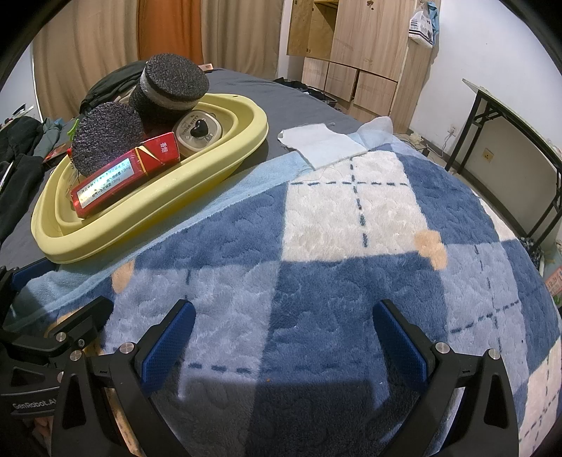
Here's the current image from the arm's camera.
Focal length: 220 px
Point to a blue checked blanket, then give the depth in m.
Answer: (351, 246), 0.144m
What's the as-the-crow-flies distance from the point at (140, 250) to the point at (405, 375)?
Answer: Close to 0.183m.
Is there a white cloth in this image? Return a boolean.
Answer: True
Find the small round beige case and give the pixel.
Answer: (198, 132)
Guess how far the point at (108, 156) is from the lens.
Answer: It's about 0.146m away.
